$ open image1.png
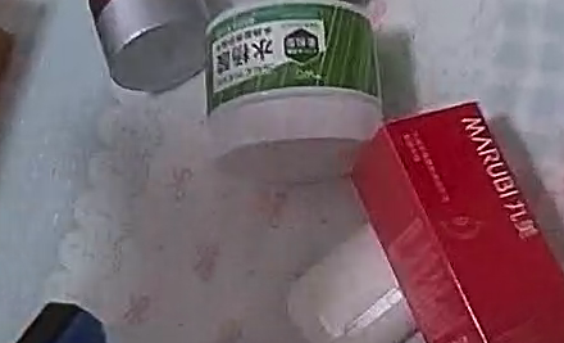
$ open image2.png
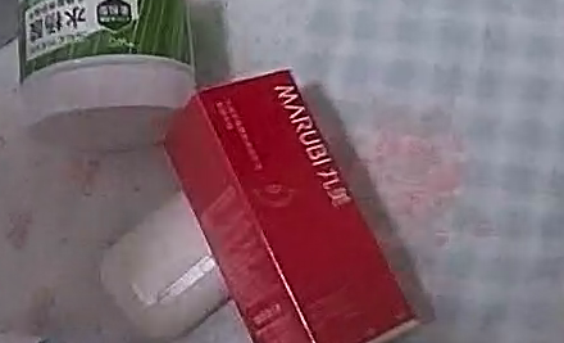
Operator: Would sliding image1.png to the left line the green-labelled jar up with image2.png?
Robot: Yes.
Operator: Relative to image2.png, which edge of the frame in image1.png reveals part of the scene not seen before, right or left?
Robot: Left.
